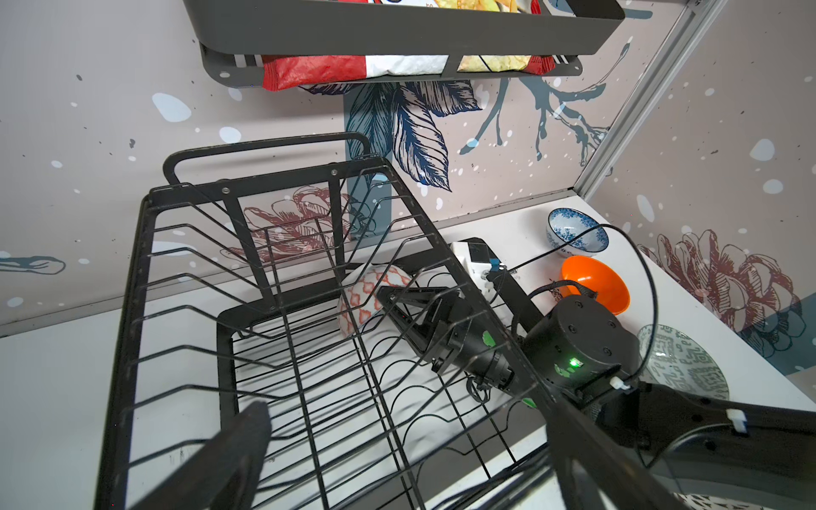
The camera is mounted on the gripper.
Relative to the gripper, the black dish rack near (x=355, y=455) is on the left.
The black dish rack near (x=355, y=455) lies ahead of the gripper tips, along the gripper axis, by 5.0 inches.
To be aimed dead at the black dish rack near (x=355, y=455), I should move in my camera view down.
